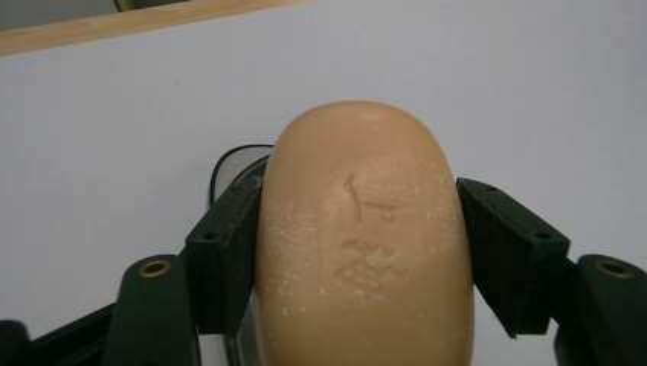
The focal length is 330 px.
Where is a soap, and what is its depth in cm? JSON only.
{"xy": [365, 296], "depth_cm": 6.9}
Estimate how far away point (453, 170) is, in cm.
22.3
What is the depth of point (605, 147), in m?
0.241
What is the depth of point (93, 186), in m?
0.203
